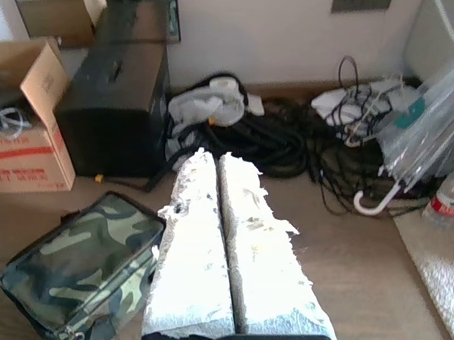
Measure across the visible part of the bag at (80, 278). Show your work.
True span ≈ 29.7 cm
Edges: (36, 330), (143, 207)
Span in pixels = √((143 − 36)² + (330 − 207)²) = 163 px
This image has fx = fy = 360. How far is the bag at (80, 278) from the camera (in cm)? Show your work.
Distance from the camera = focal length × true span / span in pixels = 360 × 29.7 / 163 = 65.6 cm
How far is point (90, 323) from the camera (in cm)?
61.3
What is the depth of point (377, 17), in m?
1.072
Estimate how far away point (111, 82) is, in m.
0.952
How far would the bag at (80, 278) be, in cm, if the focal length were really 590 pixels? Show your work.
Distance from the camera = focal length × true span / span in pixels = 590 × 29.7 / 163 = 107.5 cm
